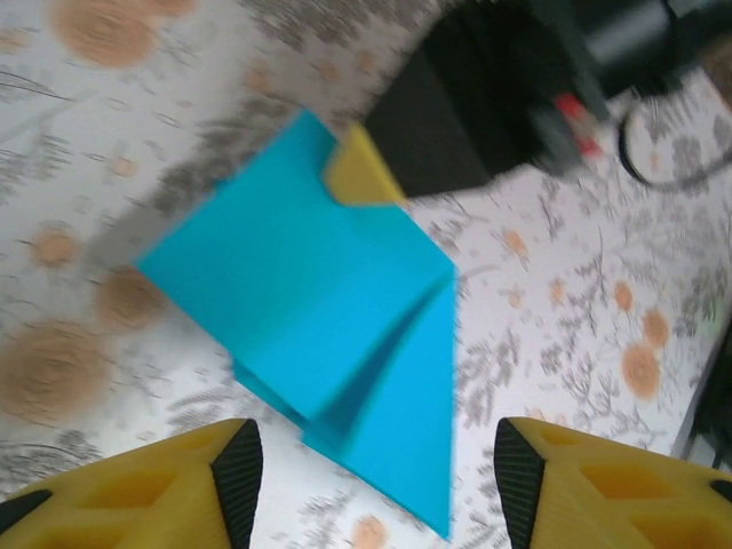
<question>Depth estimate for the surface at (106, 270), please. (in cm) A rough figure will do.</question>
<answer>Somewhere near 20 centimeters.</answer>
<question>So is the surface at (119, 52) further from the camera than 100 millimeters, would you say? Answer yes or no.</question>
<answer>yes</answer>
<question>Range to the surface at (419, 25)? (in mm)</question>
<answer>319 millimeters, roughly.</answer>
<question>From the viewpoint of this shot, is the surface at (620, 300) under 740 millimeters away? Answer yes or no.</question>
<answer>yes</answer>
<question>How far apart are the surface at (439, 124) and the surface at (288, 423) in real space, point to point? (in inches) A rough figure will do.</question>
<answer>6 inches or so.</answer>
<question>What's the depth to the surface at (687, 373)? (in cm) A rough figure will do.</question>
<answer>Somewhere near 34 centimeters.</answer>
